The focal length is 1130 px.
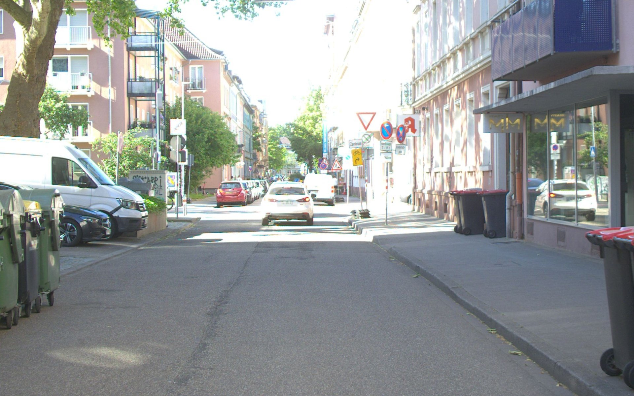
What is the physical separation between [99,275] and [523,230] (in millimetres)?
9754

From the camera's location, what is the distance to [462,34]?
3410cm

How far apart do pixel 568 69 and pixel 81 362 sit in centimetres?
1163

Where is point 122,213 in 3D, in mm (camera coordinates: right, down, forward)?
(-4906, 485, 28792)

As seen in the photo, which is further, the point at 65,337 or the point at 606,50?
the point at 606,50

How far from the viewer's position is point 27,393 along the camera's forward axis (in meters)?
8.26

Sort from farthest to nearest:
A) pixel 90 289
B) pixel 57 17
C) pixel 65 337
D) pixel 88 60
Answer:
pixel 88 60
pixel 57 17
pixel 90 289
pixel 65 337

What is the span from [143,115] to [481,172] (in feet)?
144

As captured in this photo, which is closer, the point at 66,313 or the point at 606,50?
the point at 66,313

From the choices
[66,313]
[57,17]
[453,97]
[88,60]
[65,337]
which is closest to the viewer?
[65,337]

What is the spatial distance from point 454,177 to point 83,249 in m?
14.9

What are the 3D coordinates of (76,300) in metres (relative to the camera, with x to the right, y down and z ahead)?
(-3.16, 1.41, 15.03)

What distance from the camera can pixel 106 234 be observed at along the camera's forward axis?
26.3 m

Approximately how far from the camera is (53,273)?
13.3m

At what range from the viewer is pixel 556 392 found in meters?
8.30

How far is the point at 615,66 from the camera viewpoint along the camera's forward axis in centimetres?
1729

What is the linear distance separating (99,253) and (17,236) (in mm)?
13362

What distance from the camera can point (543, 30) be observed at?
18.1m

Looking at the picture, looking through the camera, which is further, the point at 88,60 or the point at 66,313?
the point at 88,60

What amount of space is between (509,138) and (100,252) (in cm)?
989

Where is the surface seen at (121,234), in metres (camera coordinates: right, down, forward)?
(-4.62, 0.97, 27.08)

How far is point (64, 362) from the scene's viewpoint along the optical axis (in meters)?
9.83

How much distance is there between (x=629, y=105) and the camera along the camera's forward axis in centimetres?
1714
